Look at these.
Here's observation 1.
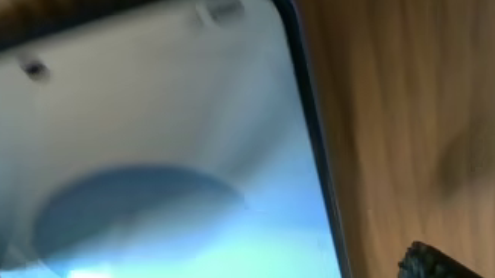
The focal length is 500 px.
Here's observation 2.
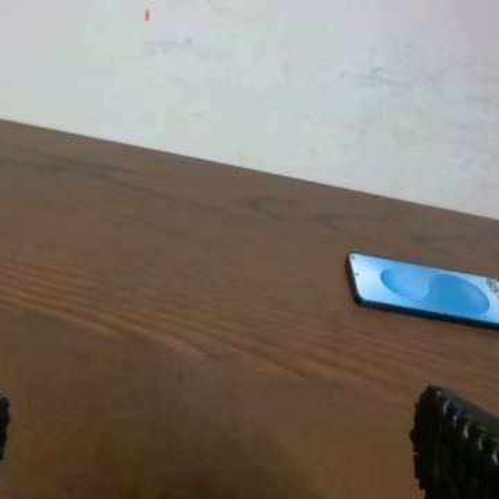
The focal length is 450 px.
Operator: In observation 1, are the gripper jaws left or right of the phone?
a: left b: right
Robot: b
